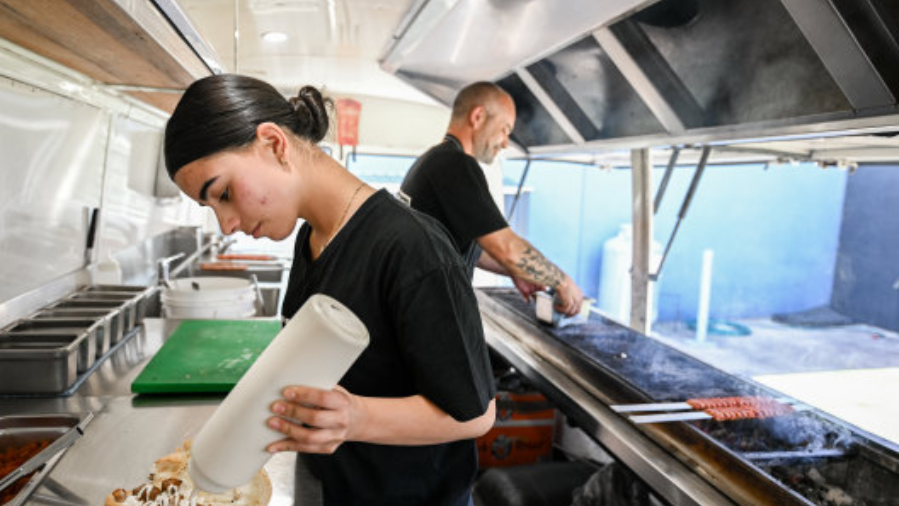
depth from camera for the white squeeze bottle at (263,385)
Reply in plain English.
The camera is separated from the white squeeze bottle at (263,385) by 65.0 cm.
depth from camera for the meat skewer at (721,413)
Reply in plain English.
The camera is separated from the meat skewer at (721,413) by 125.6 cm.
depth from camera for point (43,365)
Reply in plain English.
The camera is separated from point (43,365) by 120.0 cm.
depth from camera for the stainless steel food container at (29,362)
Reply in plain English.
The camera is separated from the stainless steel food container at (29,362) by 119.3 cm.
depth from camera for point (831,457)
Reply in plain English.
The camera is separated from point (831,457) by 114.1 cm.
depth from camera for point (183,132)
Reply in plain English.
The camera is separated from point (183,132) by 80.3 cm.
